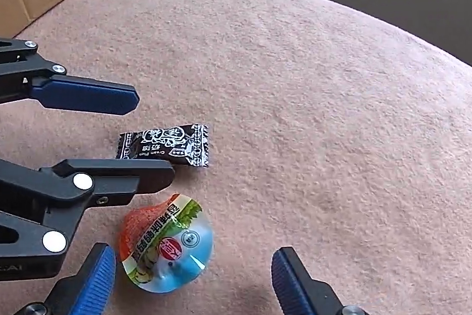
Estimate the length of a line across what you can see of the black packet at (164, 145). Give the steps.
Physical size: about 5.1 cm
Edges: (118, 145), (208, 145)
Apparent size = 208 - 118 = 90 px
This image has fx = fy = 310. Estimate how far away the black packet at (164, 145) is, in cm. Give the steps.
Depth = focal length * physical size / apparent size = 310 * 5.1 / 90 = 17.6 cm
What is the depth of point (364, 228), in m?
0.14
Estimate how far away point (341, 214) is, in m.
0.14
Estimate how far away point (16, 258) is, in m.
0.08
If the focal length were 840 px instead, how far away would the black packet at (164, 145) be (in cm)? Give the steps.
Depth = focal length * physical size / apparent size = 840 * 5.1 / 90 = 47.6 cm
